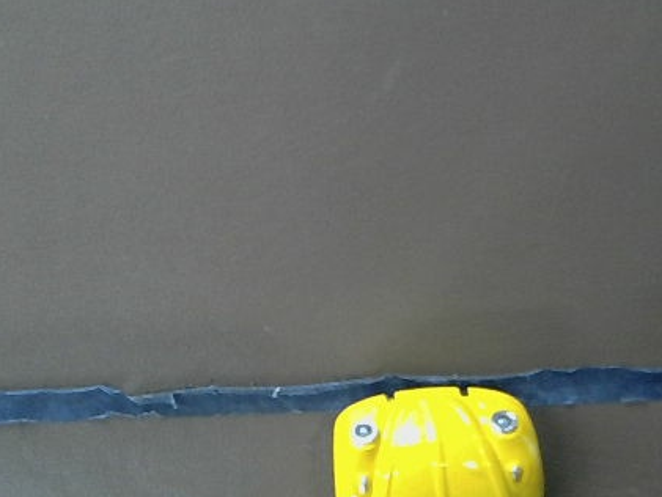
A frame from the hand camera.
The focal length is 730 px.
Question: Work out how far the spot at pixel (274, 439) is from the camera's viewpoint. Measure in m. Tell me briefly.
Answer: I'd estimate 0.186 metres.

Question: Estimate the distance from the camera to the spot at pixel (431, 96). Measure in m. Tell me briefly.
Answer: Its depth is about 0.167 metres.

Question: What distance is the spot at pixel (153, 55) from the camera at? Measure in m. Tell me briefly.
Answer: Close to 0.166 metres.

Question: If I'm looking through this camera, how far away is the spot at pixel (202, 261)? Measure in m. Tell me briefly.
Answer: 0.177 metres, roughly.

Question: From this vantage point, how far off is the spot at pixel (21, 5)? Measure in m. Tell me briefly.
Answer: It's about 0.165 metres away.

